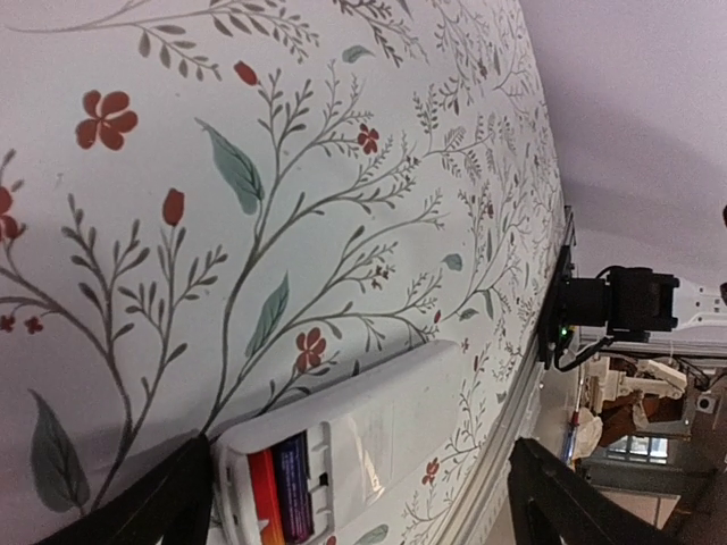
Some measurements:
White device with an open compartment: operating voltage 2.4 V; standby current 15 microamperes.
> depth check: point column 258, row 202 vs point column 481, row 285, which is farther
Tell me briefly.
My answer is point column 481, row 285.
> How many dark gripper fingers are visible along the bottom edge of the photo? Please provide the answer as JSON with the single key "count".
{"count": 2}
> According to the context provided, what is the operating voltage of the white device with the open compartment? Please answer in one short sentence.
The operating voltage of the white device is 2.4 V.
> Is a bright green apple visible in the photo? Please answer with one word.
No
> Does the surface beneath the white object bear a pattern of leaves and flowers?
Yes, it does.
